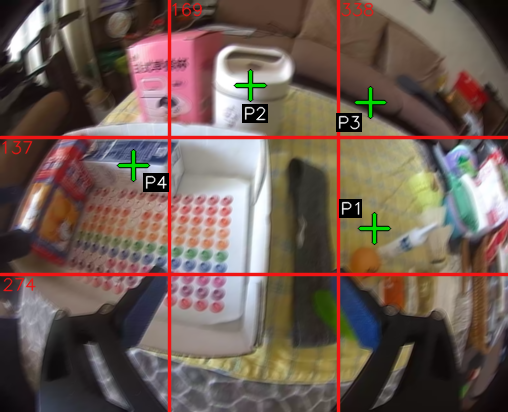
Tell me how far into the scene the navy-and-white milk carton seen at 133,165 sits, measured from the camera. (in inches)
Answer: 7.0 inches.
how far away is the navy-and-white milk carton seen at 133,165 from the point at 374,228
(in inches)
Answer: 12.6 inches.
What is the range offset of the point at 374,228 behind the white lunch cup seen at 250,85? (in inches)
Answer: 2.7 inches.
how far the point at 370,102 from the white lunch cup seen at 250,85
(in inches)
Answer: 36.4 inches.
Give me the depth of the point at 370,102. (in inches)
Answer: 28.9 inches.
